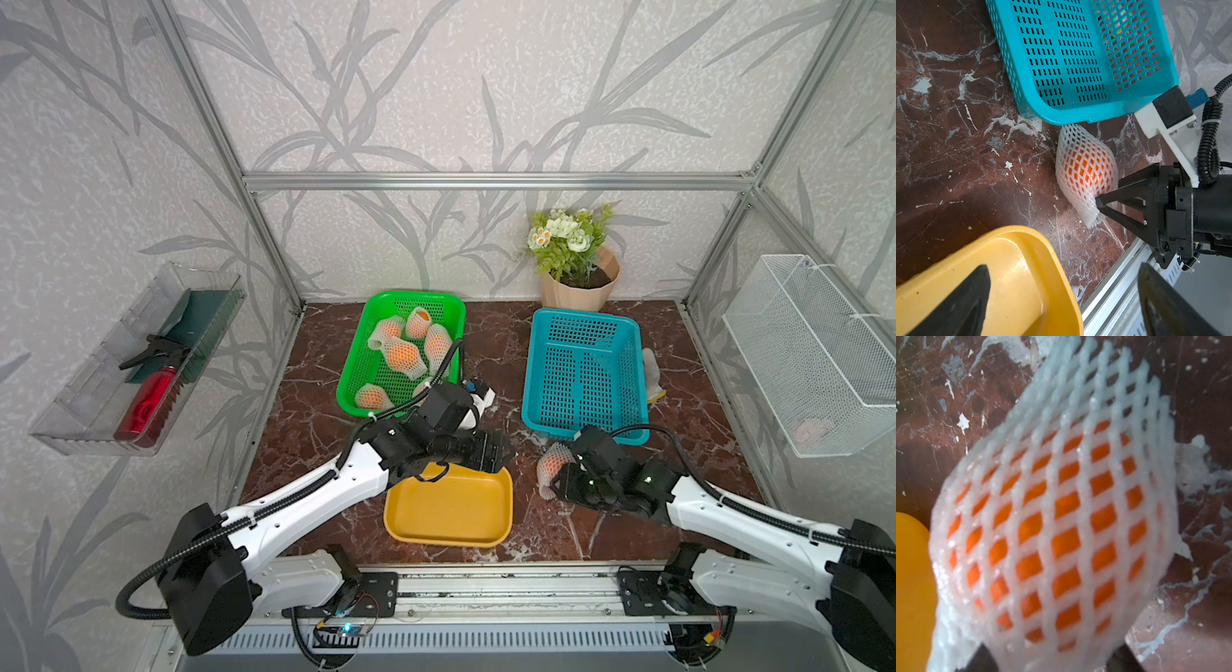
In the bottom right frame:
Report the depth value at the surface at (1015, 638). I need it in cm. Answer: The estimated depth of the surface at (1015, 638) from the camera is 7 cm.
Is the surface at (1178, 375) farther from the camera than the surface at (978, 345), or is it the other way around? Answer: Comparing how far the surface at (1178, 375) and the surface at (978, 345) are from the camera, the farther is the surface at (978, 345).
Please report the distance between the lens and the surface at (1003, 407). I need it in cm. Answer: Looking through the camera, the surface at (1003, 407) is about 14 cm away.
Estimate how far the surface at (977, 544) lies from the surface at (1178, 375) in the physical scene. I need it in cm. Answer: The actual distance between the surface at (1178, 375) and the surface at (977, 544) is close to 10 cm.
If you measured from the camera, how much farther would the surface at (1219, 564) be than the surface at (977, 544) in cm? Answer: From the camera, the surface at (1219, 564) is more distant than the surface at (977, 544) by 3 cm.
The surface at (1190, 489) is how far from the surface at (978, 345) in cm? Answer: The surface at (978, 345) and the surface at (1190, 489) sit about 14 cm from each other.
